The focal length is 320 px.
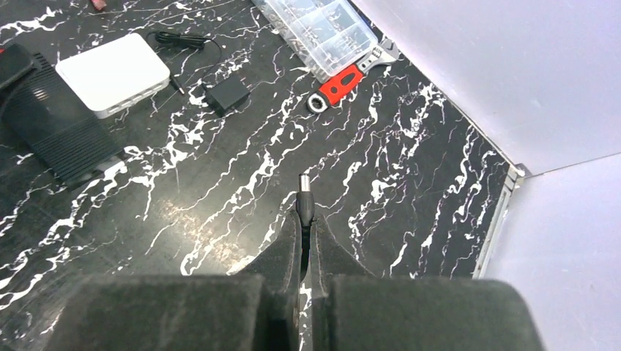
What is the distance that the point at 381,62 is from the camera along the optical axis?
1.948 feet

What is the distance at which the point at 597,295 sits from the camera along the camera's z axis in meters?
0.432

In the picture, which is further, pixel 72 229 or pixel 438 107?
pixel 438 107

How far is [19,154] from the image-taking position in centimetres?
33.1

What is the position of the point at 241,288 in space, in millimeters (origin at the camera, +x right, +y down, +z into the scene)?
(-7, 11, 33)

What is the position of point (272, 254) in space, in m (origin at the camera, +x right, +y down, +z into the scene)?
(-0.011, 0.022, 0.093)

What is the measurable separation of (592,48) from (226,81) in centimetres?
55.2

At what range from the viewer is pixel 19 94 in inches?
12.85

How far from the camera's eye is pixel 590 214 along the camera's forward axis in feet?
1.718

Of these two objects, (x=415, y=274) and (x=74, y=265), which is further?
(x=415, y=274)

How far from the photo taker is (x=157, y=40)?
0.425m

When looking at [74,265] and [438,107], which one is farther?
[438,107]

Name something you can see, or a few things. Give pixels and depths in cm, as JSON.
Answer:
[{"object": "barrel jack", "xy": [304, 191], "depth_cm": 14.1}]

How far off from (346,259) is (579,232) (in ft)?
2.003

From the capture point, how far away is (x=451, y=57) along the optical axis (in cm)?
61.2

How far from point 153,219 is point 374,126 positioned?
373 mm

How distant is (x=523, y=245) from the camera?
585 millimetres

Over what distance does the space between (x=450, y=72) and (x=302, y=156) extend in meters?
0.382
